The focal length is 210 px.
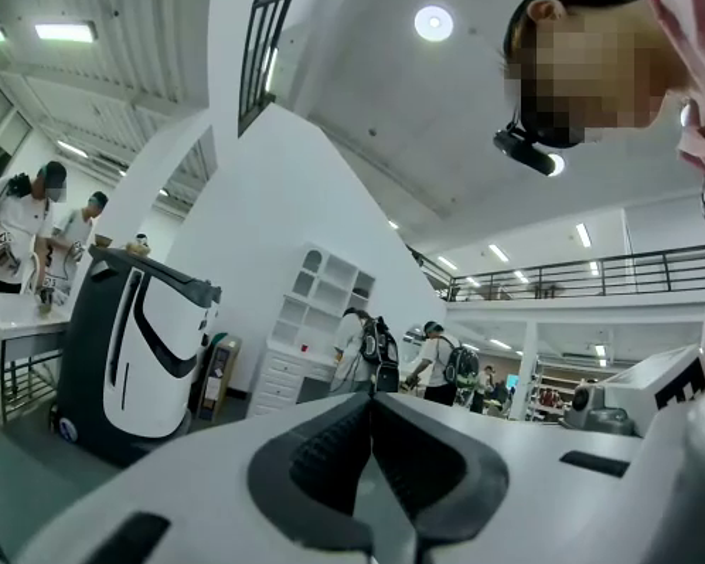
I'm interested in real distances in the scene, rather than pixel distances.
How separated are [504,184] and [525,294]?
3007 millimetres

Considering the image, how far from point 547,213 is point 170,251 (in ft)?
25.347

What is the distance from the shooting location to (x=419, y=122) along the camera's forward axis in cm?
426.8

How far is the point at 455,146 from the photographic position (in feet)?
14.670

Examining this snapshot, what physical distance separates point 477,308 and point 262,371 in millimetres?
5047

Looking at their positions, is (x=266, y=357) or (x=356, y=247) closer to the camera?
(x=266, y=357)

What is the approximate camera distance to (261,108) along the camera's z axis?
2486mm

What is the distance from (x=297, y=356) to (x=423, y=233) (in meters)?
6.878

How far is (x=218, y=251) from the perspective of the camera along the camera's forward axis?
6.746 feet

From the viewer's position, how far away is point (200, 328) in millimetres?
1015

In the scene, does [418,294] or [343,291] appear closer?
[343,291]

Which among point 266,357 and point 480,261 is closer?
point 266,357

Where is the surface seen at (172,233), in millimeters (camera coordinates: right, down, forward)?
(-3887, -1063, 3821)

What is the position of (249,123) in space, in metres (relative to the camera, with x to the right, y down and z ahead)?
(-1.405, -2.124, 2.375)

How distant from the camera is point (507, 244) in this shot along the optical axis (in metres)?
5.832

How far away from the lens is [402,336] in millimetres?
2951

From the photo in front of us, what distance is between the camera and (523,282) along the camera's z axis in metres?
4.538
